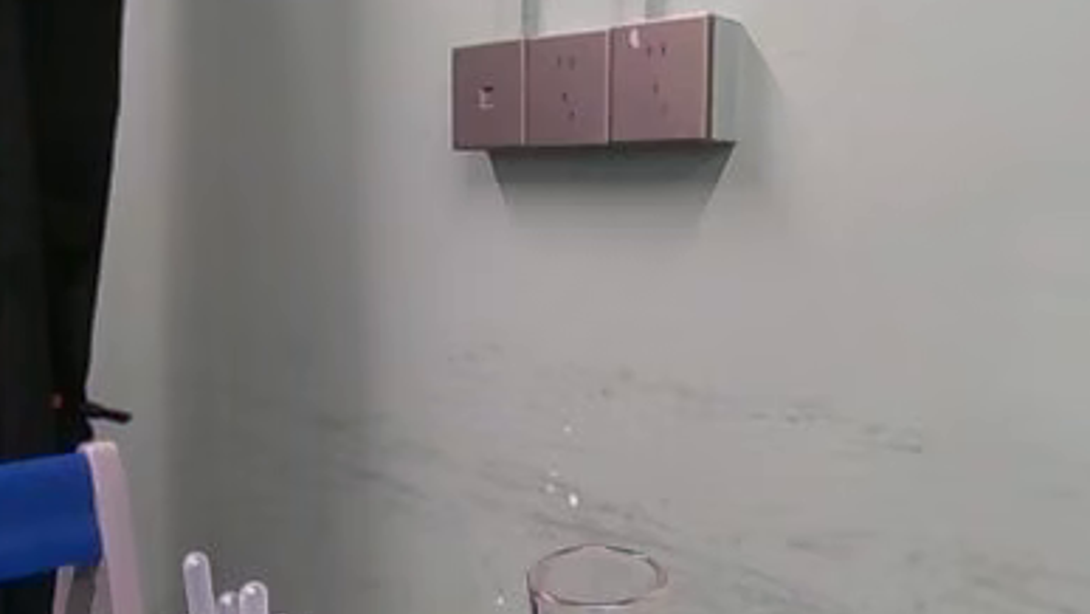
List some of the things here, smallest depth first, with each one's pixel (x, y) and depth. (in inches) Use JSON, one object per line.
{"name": "wall socket", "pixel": [674, 80], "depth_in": 30.6}
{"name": "wall socket", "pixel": [567, 88], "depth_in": 33.4}
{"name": "wall socket", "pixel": [488, 80], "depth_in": 35.8}

